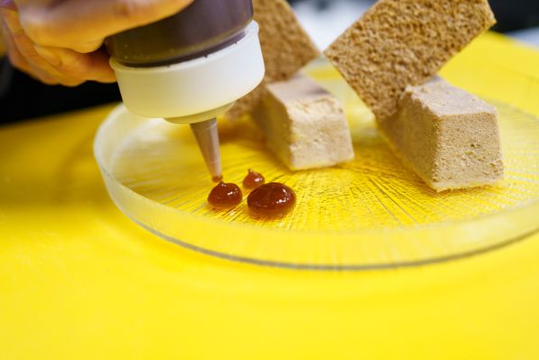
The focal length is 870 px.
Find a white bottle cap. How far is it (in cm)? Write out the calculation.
Position in the image: (193, 83)
Edge pixels: (123, 100), (263, 65)
Apparent size = √((263 − 123)² + (100 − 65)²) = 144 px
True size ≈ 5.3 cm
Distance from the camera = focal length × true size ÷ apparent size = 870 × 5.3 ÷ 144 = 32.0 cm
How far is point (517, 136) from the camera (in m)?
0.402
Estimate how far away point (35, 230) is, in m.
0.371
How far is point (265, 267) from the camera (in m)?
0.326
